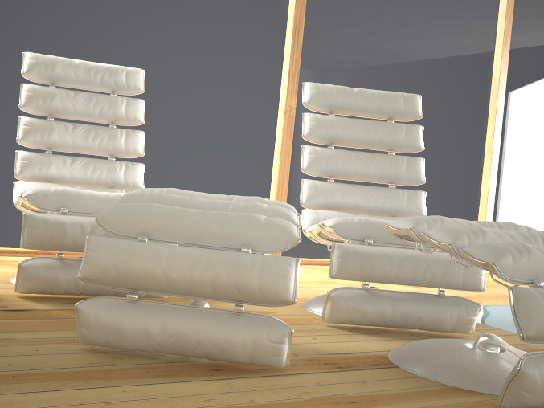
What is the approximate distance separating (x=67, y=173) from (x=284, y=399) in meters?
1.75

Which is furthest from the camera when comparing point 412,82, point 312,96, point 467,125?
point 467,125

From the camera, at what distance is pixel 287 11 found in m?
4.27

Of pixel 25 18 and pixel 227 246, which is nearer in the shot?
pixel 227 246

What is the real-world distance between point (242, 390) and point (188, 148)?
2449 mm

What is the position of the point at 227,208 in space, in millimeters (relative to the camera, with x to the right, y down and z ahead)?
(-131, 13, 2096)

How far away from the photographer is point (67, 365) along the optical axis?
5.60ft

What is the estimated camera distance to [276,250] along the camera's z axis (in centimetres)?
192

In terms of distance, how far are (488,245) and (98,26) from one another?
98.5 inches

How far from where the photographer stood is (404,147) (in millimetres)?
3272

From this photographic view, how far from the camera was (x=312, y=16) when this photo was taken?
4.37 metres

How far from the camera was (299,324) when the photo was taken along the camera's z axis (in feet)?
8.36

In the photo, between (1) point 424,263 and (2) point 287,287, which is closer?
(2) point 287,287

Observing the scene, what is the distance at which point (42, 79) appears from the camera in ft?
10.3

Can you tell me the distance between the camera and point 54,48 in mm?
3496

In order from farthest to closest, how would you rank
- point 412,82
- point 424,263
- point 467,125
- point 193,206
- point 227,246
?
point 467,125 → point 412,82 → point 424,263 → point 193,206 → point 227,246

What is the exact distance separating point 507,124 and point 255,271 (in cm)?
414

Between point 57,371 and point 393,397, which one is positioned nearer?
point 57,371

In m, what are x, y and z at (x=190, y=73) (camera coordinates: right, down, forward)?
(-0.45, -0.73, 3.94)

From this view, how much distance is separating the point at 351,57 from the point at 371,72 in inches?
7.6

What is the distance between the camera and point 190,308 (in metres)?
1.85

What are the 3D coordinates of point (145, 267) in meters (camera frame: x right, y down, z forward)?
(-0.32, 0.16, 1.80)

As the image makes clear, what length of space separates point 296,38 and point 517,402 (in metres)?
2.99
